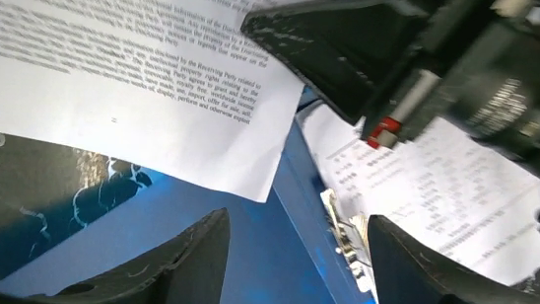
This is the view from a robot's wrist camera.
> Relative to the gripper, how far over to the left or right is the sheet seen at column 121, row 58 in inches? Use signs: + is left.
4.3
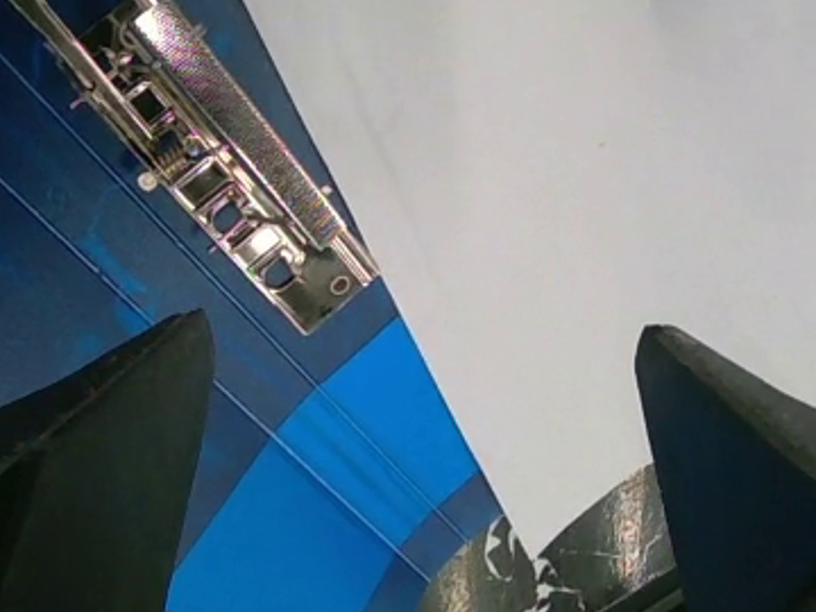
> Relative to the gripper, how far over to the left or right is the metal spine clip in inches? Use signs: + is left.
2.6
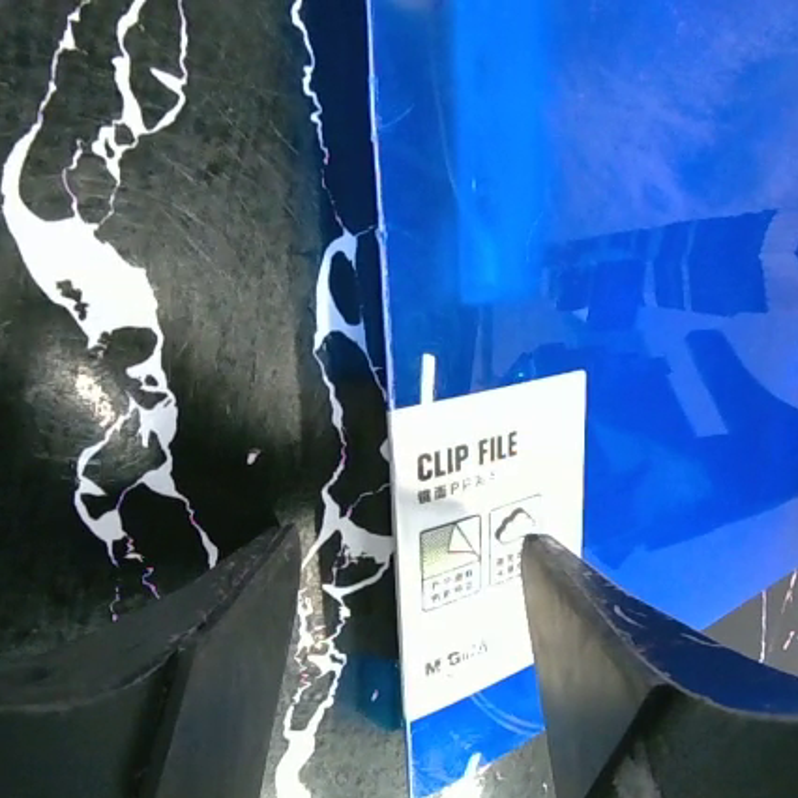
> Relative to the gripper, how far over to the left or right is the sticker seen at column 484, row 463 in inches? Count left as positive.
-0.7
